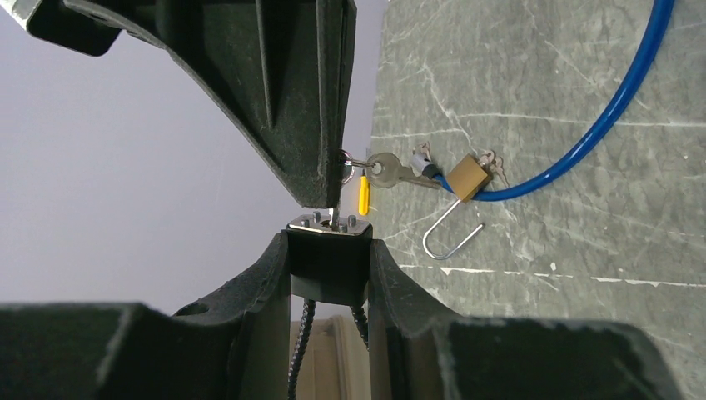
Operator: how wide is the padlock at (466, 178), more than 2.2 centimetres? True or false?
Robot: True
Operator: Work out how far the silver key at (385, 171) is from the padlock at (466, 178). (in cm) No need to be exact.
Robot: 34 centimetres
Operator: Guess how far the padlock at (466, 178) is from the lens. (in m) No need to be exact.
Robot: 0.45 metres
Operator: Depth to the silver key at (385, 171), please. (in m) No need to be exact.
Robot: 0.15 metres
